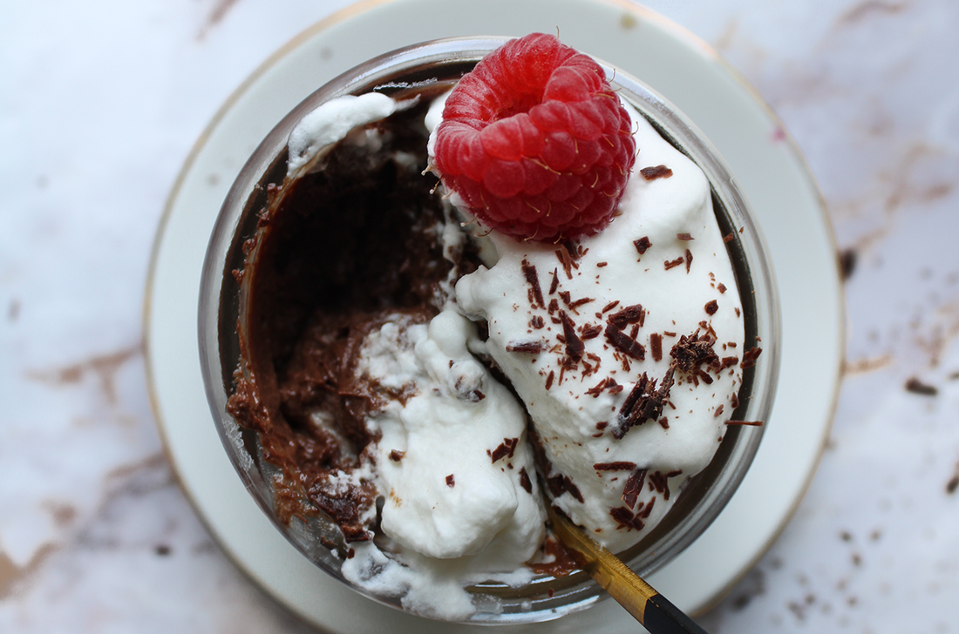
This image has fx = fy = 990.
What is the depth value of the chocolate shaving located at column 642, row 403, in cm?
about 12.0 cm
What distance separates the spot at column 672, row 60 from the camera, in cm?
about 15.5 cm
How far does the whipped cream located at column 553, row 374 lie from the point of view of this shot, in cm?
about 12.2 cm
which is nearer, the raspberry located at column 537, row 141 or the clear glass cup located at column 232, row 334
the raspberry
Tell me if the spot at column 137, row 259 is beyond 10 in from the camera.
no
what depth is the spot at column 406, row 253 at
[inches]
about 5.7 in
